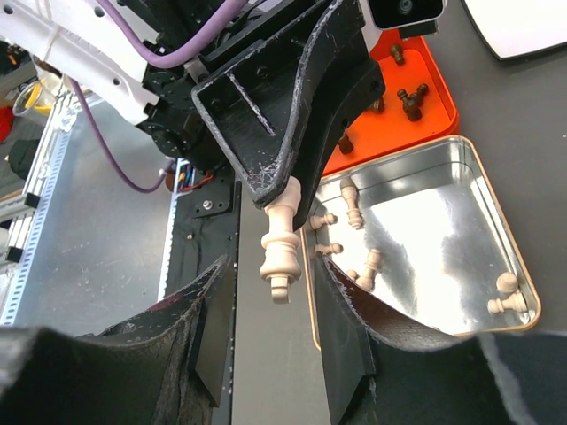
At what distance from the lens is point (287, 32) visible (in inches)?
6.85

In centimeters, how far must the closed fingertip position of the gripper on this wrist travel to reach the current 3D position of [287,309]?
26.7

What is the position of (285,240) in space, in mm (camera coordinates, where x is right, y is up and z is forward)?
(1, -10, 138)

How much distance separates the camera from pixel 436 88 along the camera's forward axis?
41.6 cm

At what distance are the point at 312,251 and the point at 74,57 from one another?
0.322 metres

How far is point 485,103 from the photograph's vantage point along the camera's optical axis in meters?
0.387

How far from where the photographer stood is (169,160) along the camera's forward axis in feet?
1.938

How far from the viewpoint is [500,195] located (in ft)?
1.132

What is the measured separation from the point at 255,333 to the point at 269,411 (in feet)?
0.272

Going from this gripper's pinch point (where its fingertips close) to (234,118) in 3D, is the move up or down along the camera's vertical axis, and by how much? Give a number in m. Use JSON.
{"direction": "up", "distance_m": 0.071}

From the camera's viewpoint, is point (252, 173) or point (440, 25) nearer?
point (252, 173)

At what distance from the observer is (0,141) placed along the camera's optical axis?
3.096 m

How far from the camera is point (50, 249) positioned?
2.144 ft

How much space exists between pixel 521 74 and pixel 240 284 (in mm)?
406

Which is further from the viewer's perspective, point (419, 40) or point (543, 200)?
point (419, 40)

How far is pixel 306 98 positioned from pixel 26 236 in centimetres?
77.4

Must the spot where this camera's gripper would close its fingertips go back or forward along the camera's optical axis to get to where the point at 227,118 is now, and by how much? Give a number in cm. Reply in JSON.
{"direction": "forward", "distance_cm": 3.3}

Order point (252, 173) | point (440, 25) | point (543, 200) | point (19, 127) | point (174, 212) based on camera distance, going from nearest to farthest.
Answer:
point (252, 173) < point (543, 200) < point (440, 25) < point (174, 212) < point (19, 127)

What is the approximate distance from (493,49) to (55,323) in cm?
73.3

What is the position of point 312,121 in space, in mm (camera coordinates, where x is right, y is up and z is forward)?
(16, 52, 192)

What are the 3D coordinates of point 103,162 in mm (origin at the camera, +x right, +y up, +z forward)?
(-360, 106, 690)

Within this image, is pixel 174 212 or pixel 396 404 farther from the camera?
pixel 174 212

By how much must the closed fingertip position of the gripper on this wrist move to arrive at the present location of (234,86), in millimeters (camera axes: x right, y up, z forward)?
(-22, 88, 33)

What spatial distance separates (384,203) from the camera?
39.2 centimetres

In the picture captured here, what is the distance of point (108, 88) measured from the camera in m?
0.381

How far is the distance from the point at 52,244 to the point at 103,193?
0.463 ft

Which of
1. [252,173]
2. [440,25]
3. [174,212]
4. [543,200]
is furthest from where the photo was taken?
[174,212]
